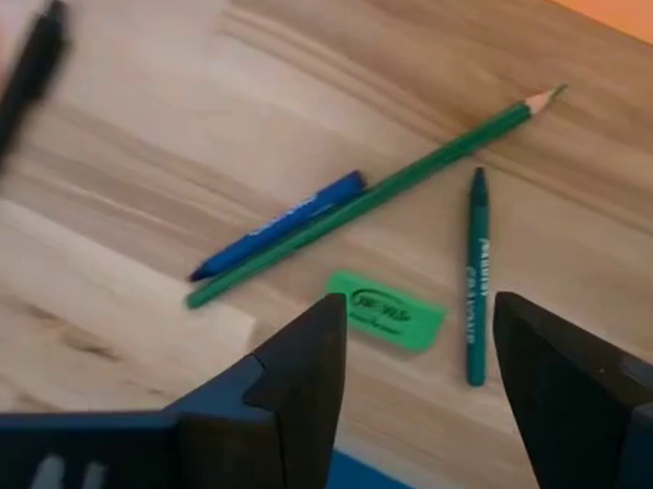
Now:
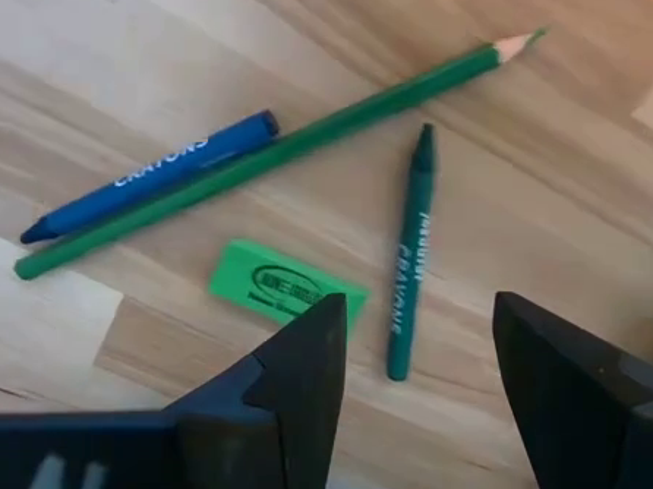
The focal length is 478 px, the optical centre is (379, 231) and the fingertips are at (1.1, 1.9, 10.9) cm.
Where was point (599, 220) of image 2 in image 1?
[644, 236]
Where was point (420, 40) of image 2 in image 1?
[468, 105]
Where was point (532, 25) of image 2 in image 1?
[556, 83]
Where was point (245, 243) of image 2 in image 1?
[345, 274]
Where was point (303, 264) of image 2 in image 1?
[392, 288]
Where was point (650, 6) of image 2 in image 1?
out of view
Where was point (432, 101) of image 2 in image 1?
[482, 150]
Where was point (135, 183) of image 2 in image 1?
[265, 232]
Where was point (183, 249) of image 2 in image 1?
[299, 281]
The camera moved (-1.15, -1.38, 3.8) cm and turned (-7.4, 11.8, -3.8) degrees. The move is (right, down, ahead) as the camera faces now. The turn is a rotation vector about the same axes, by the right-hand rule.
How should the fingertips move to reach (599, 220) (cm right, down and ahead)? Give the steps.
Match in image 1: (644, 236)
Lens distortion: small
Without the rotation = (644, 236) rotated by (7.4, -11.8, 3.8) degrees = (529, 189)
Parallax in x = 529 − 599 = -70 px
Pixels from centre = 529 − 379 = 150 px
Depth = (focal length × move right − pixels from centre × move ahead) / parallax = (478 × (-1.15) − 150 × 3.8) / (-70) = (-549.7 − 570) / (-70) = -1119.7 / (-70) = 16.0 cm
Right of the camera = (x − centre x) × depth / focal length = (599 − 379) × 16.0 / 478 = 7.4 cm
Down from the camera = (y − centre y) × depth / focal length = (220 − 231) × 16.0 / 478 = -0.4 cm
Offset = (right, down, depth) − fingertips = (7.4, -0.4, 16.0) − (1.1, 1.9, 10.9) = (6.3, -2.3, 5.1) cm
Between the fingers? no
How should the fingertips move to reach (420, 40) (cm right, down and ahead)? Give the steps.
Match in image 1: (468, 105)
Lens distortion: small
Without the rotation = (468, 105) rotated by (7.4, -11.8, 3.8) degrees = (381, 42)
Parallax in x = 381 − 420 = -39 px
Pixels from centre = 381 − 379 = 2 px
Depth = (focal length × move right − pixels from centre × move ahead) / parallax = (478 × (-1.15) − 2 × 3.8) / (-39) = (-549.7 − 7.6) / (-39) = -557.3 / (-39) = 14.3 cm
Right of the camera = (x − centre x) × depth / focal length = (420 − 379) × 14.3 / 478 = 1.2 cm
Down from the camera = (y − centre y) × depth / focal length = (40 − 231) × 14.3 / 478 = -5.7 cm
Offset = (right, down, depth) − fingertips = (1.2, -5.7, 14.3) − (1.1, 1.9, 10.9) = (0.1, -7.6, 3.4) cm
Between the fingers? no
